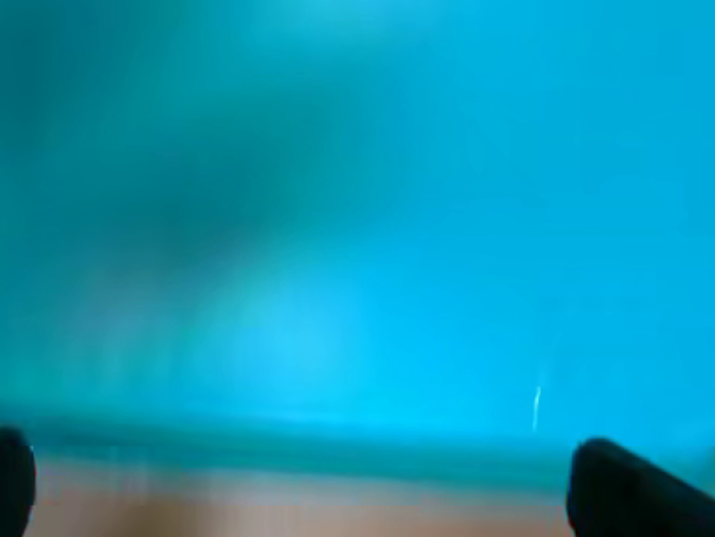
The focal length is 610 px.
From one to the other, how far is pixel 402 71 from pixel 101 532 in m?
0.243

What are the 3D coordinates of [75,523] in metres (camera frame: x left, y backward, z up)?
(0.129, -0.268, -0.117)

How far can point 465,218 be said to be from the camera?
0.239 m

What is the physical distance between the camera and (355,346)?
25.4 centimetres

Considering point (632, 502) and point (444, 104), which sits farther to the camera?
point (444, 104)

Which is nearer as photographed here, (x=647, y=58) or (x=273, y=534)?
(x=647, y=58)

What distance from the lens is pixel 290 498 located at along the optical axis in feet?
0.938

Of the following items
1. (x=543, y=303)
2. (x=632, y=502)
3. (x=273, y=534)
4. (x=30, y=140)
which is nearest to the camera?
(x=632, y=502)

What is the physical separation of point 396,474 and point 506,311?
95 mm

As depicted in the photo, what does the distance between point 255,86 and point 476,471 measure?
0.681 ft

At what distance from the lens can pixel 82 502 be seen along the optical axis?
0.264 metres

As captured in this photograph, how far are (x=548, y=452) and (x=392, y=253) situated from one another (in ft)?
0.451

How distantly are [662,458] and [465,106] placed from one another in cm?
21.4

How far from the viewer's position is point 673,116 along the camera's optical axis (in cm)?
23.8

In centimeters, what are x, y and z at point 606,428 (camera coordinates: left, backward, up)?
(-11.8, -30.2, -7.6)

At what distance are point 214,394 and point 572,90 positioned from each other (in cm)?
18.4

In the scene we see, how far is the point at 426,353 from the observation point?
263 mm

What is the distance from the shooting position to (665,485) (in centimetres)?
8.0

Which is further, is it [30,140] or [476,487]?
[476,487]

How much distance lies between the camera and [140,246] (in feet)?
0.713

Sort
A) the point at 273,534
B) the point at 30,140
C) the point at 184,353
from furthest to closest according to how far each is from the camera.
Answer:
the point at 273,534 → the point at 184,353 → the point at 30,140

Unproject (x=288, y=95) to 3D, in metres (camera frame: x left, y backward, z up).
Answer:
(0.024, -0.205, 0.060)

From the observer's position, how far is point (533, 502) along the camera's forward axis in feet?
1.035
